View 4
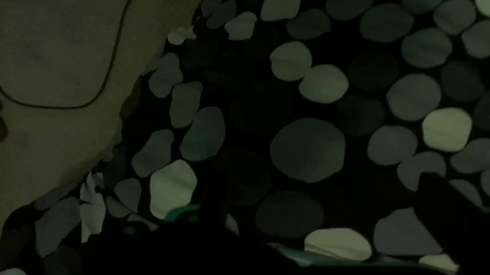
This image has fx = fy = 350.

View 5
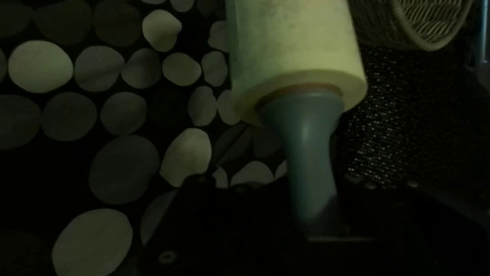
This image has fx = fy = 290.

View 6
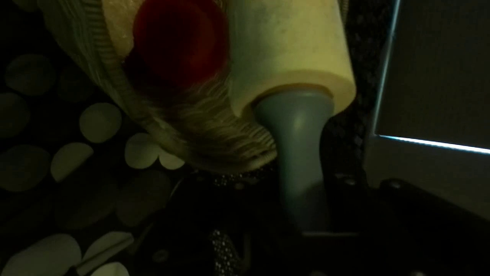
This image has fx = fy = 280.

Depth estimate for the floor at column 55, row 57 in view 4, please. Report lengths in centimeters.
Somewhere near 127.0 centimetres.
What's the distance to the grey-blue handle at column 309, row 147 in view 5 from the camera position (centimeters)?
It's 12.1 centimetres away.
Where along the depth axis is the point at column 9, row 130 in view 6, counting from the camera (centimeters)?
It's about 31.3 centimetres away.
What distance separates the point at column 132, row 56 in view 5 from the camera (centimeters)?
Approximately 35.7 centimetres.
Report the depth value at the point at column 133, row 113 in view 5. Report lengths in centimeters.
That's 36.2 centimetres.
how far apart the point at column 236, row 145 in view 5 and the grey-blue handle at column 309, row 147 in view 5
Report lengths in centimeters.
About 33.7 centimetres apart.
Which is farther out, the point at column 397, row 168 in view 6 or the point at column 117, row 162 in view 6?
Probably the point at column 397, row 168 in view 6.
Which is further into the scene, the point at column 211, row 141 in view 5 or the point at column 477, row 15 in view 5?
The point at column 477, row 15 in view 5 is the farther one.
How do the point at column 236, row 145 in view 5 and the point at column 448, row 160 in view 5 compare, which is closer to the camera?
That's the point at column 236, row 145 in view 5.
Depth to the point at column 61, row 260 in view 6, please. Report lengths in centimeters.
It's 37.0 centimetres away.
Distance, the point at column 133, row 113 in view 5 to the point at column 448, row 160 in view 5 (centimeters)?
Roughly 67.8 centimetres in a straight line.
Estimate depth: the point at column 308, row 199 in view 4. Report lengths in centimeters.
Around 42.7 centimetres.
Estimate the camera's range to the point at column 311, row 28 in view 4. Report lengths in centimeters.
42.3 centimetres, roughly.
